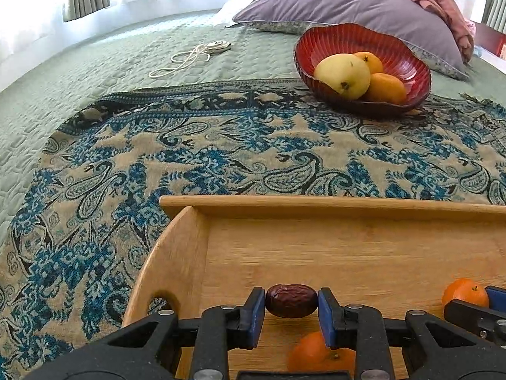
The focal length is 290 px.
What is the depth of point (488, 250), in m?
0.220
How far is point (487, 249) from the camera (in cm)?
22.1
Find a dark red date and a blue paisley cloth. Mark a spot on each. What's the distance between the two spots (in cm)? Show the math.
Dark red date: pixel (290, 306), depth ≈ 14.9 cm
Blue paisley cloth: pixel (256, 152), depth ≈ 28.9 cm
Offset across the image ≈ 12.4 cm
Depth offset = 28.9 - 14.9 = 14.0 cm
Distance = sqrt(offset across the image^2 + depth offset^2) = sqrt(12.4^2 + 14.0^2) = 18.7 cm
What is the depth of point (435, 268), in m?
0.206
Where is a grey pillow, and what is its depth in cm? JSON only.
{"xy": [355, 5], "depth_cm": 59.1}
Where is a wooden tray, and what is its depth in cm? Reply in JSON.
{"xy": [348, 210], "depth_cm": 22.0}
